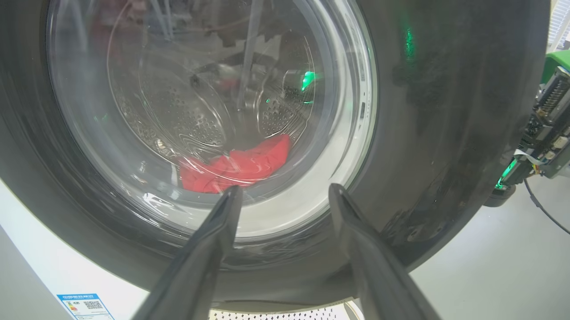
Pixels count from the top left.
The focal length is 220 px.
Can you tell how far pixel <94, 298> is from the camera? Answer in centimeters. 37.3 cm from the camera.
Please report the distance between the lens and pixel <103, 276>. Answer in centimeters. I'd say 35.0 cm.
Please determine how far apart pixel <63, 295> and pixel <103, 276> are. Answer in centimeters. It's about 9.6 cm.
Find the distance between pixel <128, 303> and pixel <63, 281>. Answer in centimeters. 11.5 cm or so.
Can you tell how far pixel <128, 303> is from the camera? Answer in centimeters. 39.8 cm or so.
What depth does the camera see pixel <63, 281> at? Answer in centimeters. It's roughly 34.1 cm from the lens.
